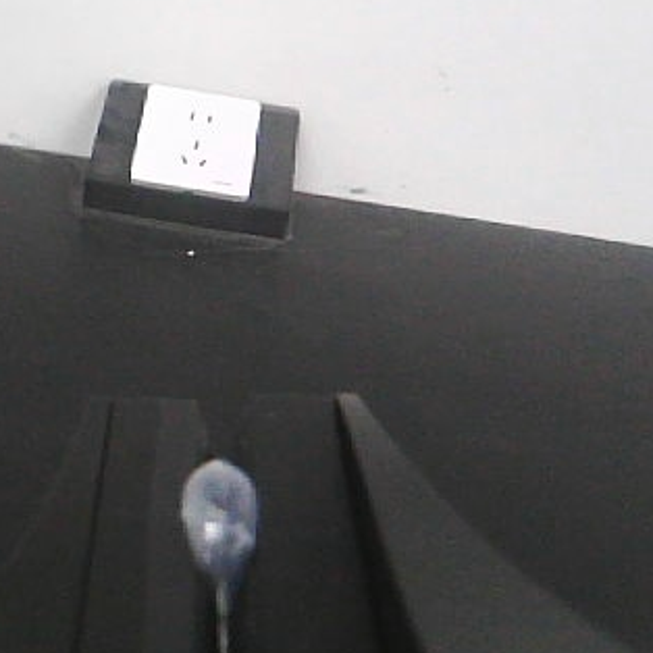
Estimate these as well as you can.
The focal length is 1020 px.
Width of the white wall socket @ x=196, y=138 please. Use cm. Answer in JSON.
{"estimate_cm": 8.6}
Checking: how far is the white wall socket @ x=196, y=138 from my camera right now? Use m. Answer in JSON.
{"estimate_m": 0.747}
